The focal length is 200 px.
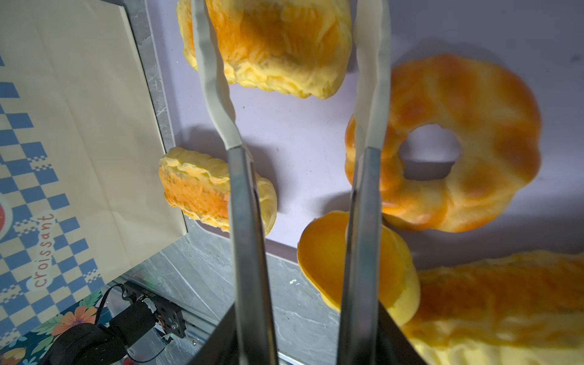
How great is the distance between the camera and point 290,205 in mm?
208

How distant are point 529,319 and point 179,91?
323 millimetres

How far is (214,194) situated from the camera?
18.6 centimetres

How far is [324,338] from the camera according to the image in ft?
0.808

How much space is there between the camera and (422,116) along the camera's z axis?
0.120 m

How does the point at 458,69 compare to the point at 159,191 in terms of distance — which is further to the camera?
the point at 159,191

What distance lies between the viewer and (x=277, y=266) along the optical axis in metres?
0.247

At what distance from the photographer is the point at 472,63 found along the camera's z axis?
107 millimetres

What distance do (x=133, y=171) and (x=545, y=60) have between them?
0.373m

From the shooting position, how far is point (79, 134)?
208mm

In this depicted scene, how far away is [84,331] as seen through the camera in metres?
0.357

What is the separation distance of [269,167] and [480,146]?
0.160m

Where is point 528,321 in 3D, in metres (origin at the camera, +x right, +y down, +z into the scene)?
(0.106, 0.065, 0.097)

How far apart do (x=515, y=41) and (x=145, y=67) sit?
346 millimetres

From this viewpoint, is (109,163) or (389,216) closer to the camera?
(389,216)

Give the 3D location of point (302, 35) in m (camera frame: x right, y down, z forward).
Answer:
(-0.002, -0.075, 0.116)

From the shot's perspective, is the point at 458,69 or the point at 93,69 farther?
the point at 93,69

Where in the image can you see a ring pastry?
(458, 145)
